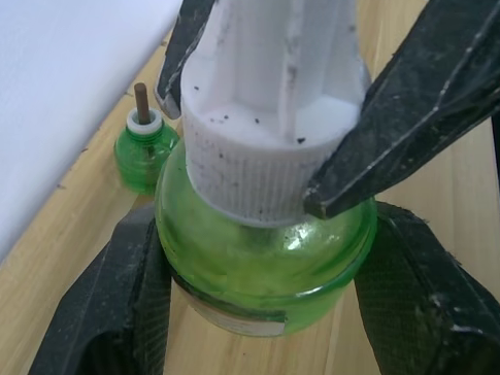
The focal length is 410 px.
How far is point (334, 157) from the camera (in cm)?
6.1
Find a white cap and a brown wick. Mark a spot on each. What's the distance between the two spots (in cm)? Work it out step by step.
White cap: pixel (278, 137), depth ≈ 5.2 cm
Brown wick: pixel (140, 89), depth ≈ 21.9 cm
Gap across the image ≈ 6.7 cm
Depth gap = 21.9 − 5.2 = 16.7 cm
Straight-line distance = √(gap across the image² + depth gap²) = √(6.7² + 16.7²) = 18.0 cm
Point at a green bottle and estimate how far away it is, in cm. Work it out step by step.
Location: (260, 281)
Opposite edges: (156, 221), (351, 280)
Size in pixels = √((351 − 156)² + (280 − 221)²) = 204 px
True size ≈ 3.5 cm
Distance from the camera = focal length × true size ÷ size in pixels = 410 × 3.5 ÷ 204 = 7.0 cm
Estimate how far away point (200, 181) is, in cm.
6.2
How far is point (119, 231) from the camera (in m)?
0.073
